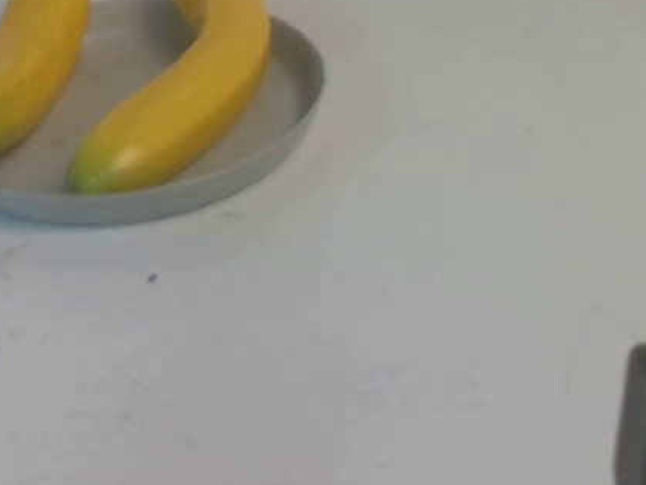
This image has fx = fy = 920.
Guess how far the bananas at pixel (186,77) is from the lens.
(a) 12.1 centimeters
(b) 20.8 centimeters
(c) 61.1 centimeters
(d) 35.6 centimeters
d
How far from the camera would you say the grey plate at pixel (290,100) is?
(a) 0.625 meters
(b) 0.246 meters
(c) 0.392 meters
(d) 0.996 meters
c
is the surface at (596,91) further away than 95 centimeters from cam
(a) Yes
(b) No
b
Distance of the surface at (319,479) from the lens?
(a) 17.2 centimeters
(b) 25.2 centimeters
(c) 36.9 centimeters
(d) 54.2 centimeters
b
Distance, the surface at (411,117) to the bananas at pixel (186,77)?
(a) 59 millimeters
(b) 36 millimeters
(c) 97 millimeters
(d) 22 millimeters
c
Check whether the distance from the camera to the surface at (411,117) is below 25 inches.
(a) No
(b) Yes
b
